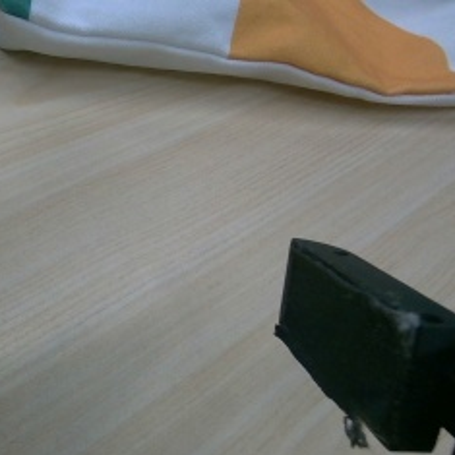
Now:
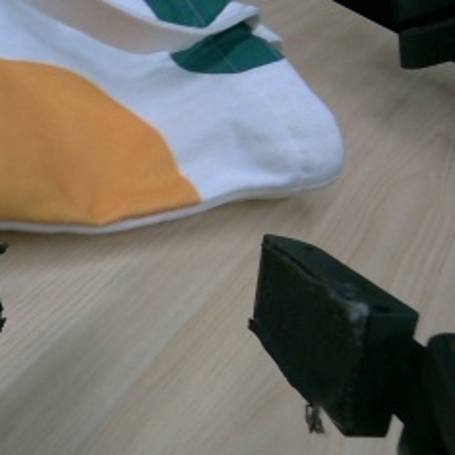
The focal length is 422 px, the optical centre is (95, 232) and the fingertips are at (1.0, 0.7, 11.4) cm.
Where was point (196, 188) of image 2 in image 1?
out of view
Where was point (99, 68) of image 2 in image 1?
out of view
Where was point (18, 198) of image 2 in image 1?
[334, 57]
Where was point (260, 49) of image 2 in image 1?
out of view
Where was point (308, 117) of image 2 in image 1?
out of view
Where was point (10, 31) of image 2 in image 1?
out of view
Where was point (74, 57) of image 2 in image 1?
out of view
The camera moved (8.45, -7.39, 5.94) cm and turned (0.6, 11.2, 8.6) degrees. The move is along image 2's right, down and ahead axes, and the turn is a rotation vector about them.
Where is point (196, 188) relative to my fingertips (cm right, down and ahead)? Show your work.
In image 1: out of view, so can't triangulate
Depth by eye ~ 18.8 cm
Right of the camera = (x - centre x) * depth / focal length = (196 - 95) * 18.8 / 422 = 4.5 cm
Down from the camera = (y - centre y) * depth / focal length = (188 - 232) * 18.8 / 422 = -2.0 cm
Offset = (right, down, depth) - fingertips = (4.5, -2.0, 18.8) - (1.0, 0.7, 11.4) = (3.5, -2.7, 7.4) cm
Would the fingertips close on that exact spot? no
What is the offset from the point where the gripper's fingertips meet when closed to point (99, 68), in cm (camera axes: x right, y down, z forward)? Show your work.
In image 1: out of view, so can't triangulate
Depth by eye ~ 22.4 cm
Right of the camera = (x - centre x) * depth / focal length = (99 - 95) * 22.4 / 422 = 0.2 cm
Down from the camera = (y - centre y) * depth / focal length = (68 - 232) * 22.4 / 422 = -8.7 cm
Offset = (right, down, depth) - fingertips = (0.2, -8.7, 22.4) - (1.0, 0.7, 11.4) = (-0.8, -9.4, 11.0) cm
Would the fingertips close on that exact spot? no
